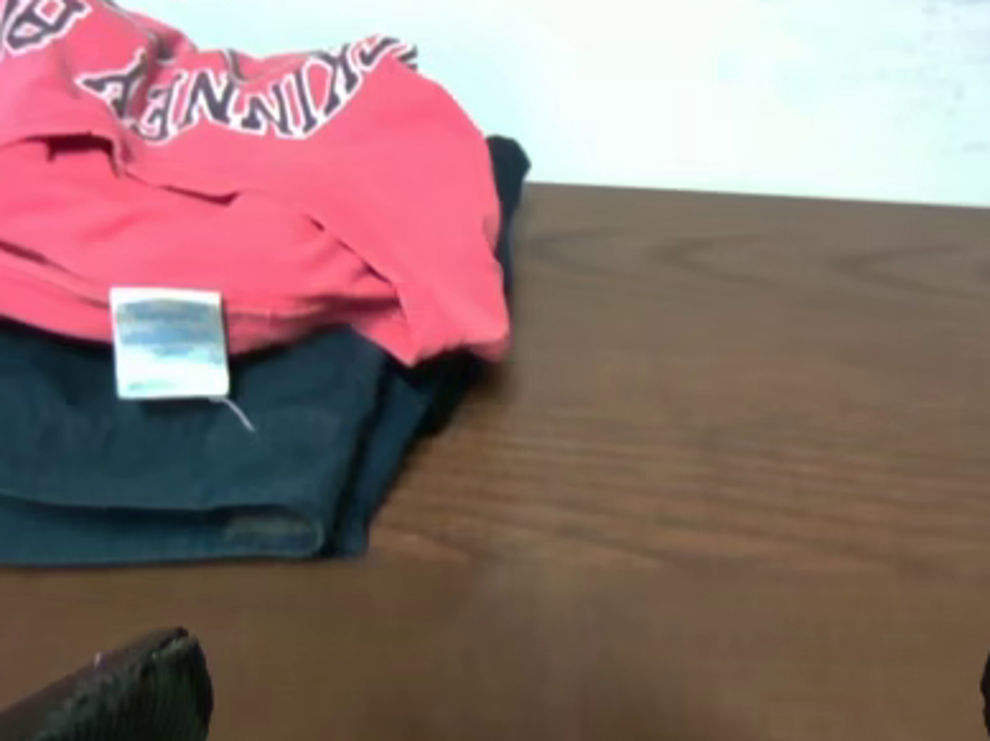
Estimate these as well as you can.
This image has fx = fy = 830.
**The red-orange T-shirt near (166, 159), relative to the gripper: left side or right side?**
The answer is left.

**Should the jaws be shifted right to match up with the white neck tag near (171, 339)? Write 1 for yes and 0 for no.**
0

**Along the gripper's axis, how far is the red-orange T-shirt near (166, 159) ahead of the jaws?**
About 25.5cm along the axis.

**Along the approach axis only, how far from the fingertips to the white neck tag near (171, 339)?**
Estimated 17.2cm.

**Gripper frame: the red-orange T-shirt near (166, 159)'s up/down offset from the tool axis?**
A correction of 0.7cm up.

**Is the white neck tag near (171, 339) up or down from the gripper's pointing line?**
Shift down.

